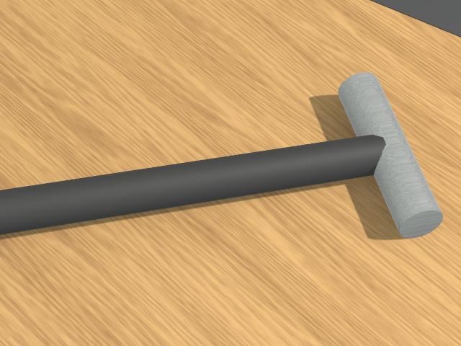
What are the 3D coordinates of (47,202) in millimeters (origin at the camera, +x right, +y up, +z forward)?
(-101, -16, 606)

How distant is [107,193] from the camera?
0.614 meters

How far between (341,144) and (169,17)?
16.5cm

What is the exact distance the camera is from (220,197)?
2.088ft

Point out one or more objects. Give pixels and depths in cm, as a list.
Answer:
- hammer (248, 175): 63.4 cm

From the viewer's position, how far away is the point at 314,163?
0.644m

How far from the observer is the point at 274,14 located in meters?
0.755

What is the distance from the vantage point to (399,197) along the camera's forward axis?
63.6 cm

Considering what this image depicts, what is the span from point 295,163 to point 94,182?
0.386 ft

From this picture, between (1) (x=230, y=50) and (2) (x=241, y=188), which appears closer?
(2) (x=241, y=188)

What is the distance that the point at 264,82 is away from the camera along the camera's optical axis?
2.340 feet

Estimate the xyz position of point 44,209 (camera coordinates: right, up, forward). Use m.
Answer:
(-0.103, -0.020, 0.606)

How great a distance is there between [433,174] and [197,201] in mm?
151

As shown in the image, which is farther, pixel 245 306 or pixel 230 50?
pixel 230 50

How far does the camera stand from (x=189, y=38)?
73.2cm

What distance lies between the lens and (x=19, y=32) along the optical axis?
28.32 inches

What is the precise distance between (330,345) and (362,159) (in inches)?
4.66

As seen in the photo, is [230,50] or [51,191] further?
[230,50]
